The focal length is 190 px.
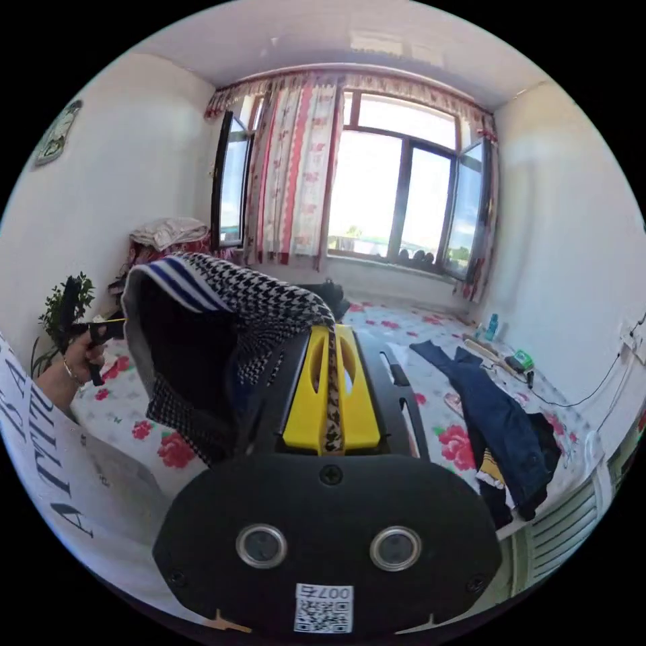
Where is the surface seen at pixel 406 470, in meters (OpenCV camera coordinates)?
(0.024, 0.041, 0.043)

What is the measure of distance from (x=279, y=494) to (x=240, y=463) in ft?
0.05

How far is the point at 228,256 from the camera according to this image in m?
1.67

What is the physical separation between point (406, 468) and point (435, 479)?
0.01 meters

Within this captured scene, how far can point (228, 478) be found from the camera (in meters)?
0.04

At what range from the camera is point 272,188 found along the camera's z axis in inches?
59.52

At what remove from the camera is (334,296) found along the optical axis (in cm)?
71.8

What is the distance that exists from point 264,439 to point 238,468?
1.6cm

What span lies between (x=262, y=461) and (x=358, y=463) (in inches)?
1.13

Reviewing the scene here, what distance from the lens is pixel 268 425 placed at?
0.06m

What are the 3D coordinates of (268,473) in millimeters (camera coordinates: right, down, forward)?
(-16, 41, 44)

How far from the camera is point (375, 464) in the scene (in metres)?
0.05

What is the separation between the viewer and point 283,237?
171.2cm

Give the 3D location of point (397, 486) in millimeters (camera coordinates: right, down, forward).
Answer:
(21, 44, 40)

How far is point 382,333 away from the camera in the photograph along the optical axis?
3.890ft

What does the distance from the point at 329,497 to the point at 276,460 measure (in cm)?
1.9

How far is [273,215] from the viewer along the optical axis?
162.7 cm
